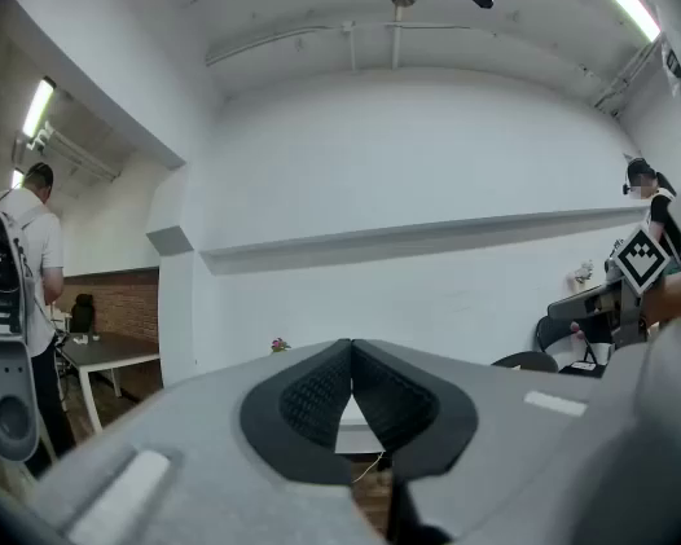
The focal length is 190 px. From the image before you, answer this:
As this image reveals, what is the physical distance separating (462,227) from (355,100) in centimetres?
131.8

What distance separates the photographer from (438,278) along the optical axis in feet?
3.783

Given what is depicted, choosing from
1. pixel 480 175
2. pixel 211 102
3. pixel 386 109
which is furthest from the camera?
pixel 211 102

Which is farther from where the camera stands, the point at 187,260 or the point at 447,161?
the point at 187,260

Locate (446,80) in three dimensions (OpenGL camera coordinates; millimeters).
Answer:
(962, 1733, -1129)

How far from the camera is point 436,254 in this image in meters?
1.172

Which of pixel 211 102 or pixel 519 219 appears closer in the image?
pixel 519 219

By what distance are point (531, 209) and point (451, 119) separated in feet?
2.922

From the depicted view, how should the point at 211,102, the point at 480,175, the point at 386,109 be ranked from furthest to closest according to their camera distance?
the point at 211,102
the point at 386,109
the point at 480,175

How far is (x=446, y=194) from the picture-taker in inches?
40.57

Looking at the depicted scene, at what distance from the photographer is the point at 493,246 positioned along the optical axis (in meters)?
1.115

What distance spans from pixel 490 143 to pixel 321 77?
1.639m

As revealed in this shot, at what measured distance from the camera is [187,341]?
1143mm

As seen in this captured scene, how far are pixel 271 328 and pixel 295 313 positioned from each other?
20.1cm

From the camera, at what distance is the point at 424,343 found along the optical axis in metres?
1.119

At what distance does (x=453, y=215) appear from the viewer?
101.0 cm

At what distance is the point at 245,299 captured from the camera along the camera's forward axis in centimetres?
131.9

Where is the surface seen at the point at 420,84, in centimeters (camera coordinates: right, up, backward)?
(68.9, 162.6, -115.9)

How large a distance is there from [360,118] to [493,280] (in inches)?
59.49

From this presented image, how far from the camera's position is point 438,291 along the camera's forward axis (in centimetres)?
114.4

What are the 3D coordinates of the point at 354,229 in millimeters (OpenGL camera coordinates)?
(77, 244, -1092)

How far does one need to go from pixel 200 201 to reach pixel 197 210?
0.275ft

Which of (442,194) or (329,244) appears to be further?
(329,244)
